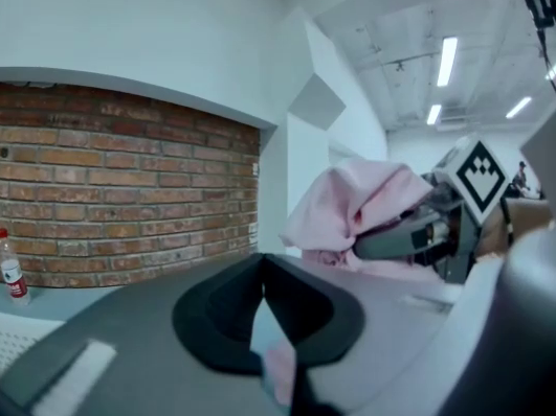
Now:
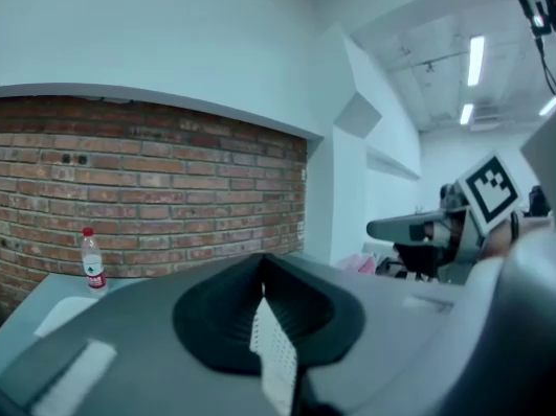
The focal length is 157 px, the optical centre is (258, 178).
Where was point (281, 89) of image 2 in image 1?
[223, 67]
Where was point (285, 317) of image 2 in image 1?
on the gripper
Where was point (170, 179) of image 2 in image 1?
[86, 173]
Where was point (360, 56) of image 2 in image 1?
[324, 42]
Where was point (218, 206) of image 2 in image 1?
[143, 206]
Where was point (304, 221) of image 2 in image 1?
[256, 222]
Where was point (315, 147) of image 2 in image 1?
[269, 138]
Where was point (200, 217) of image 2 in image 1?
[122, 220]
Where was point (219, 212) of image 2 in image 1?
[145, 214]
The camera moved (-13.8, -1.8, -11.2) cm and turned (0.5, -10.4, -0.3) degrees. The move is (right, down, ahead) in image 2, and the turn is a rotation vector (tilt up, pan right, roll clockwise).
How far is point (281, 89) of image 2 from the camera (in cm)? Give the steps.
Match in image 1: (223, 67)
Lens distortion: too large to triangulate
Depth by eye ≈ 67.3 cm
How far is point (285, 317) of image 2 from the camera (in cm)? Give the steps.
Match in image 1: it moves with the camera, so can't triangulate
Depth by eye ≈ 7.8 cm
